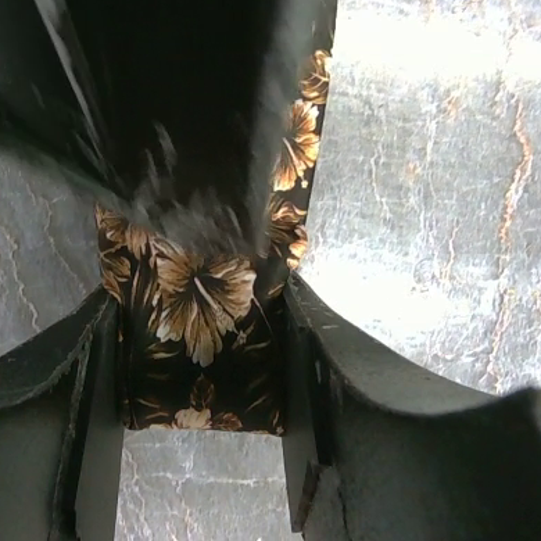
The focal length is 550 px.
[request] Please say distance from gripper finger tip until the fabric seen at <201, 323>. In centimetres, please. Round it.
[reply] It measures 4 cm.
